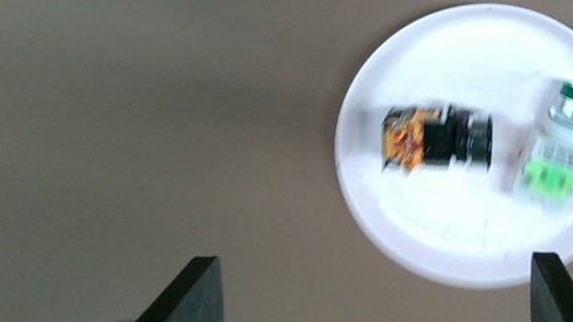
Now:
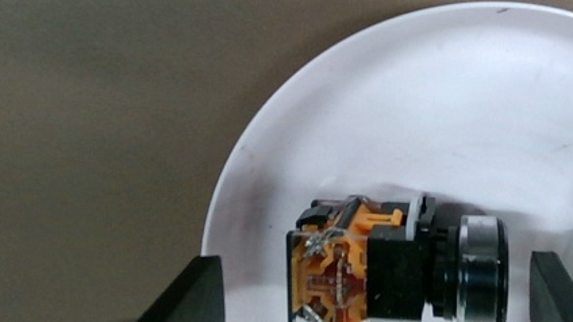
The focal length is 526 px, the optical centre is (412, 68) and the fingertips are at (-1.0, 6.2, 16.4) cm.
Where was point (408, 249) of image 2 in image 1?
[443, 129]
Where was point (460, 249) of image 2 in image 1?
[468, 129]
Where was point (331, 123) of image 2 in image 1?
[400, 67]
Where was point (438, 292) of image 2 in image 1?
[458, 149]
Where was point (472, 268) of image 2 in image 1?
[474, 138]
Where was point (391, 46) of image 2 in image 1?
[431, 27]
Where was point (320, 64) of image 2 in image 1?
[396, 37]
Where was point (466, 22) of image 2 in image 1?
[472, 14]
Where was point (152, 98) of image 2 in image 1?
[305, 53]
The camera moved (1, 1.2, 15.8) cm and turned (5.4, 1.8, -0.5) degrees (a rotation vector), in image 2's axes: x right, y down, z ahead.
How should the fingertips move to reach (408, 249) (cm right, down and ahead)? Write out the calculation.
Match in image 1: (443, 129)
Lens distortion: small
With the camera's turn undone = (443, 129) rotated by (-5.4, -1.8, 0.5) degrees = (426, 180)
Parallax in y = 180 - 249 = -69 px
Pixels from centre = 180 - 68 = 112 px
Depth = (focal length · move down - pixels from centre · move ahead) / parallax = (526 · 1.2 - 112 · 15.8) / (-69) = (631.2 - 1769.6) / (-69) = -1138.4 / (-69) = 16.5 cm
Right of the camera = (x - centre x) · depth / focal length = (408 - 412) · 16.5 / 526 = -0.1 cm
Down from the camera = (y - centre y) · depth / focal length = (249 - 68) · 16.5 / 526 = 5.7 cm
Offset = (right, down, depth) - fingertips = (-0.1, 5.7, 16.5) - (-1.0, 6.2, 16.4) = (0.9, -0.5, 0.1) cm
Would closing now pinch that exact spot? yes
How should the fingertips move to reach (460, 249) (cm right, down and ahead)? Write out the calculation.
Match in image 1: (468, 129)
Lens distortion: small
With the camera's turn undone = (468, 129) rotated by (-5.4, -1.8, 0.5) degrees = (451, 180)
Parallax in y = 180 - 249 = -69 px
Pixels from centre = 180 - 68 = 112 px
Depth = (focal length · move down - pixels from centre · move ahead) / parallax = (526 · 1.2 - 112 · 15.8) / (-69) = (631.2 - 1769.6) / (-69) = -1138.4 / (-69) = 16.5 cm
Right of the camera = (x - centre x) · depth / focal length = (460 - 412) · 16.5 / 526 = 1.5 cm
Down from the camera = (y - centre y) · depth / focal length = (249 - 68) · 16.5 / 526 = 5.7 cm
Offset = (right, down, depth) - fingertips = (1.5, 5.7, 16.5) - (-1.0, 6.2, 16.4) = (2.5, -0.5, 0.1) cm
Would closing now pinch that exact spot? maybe
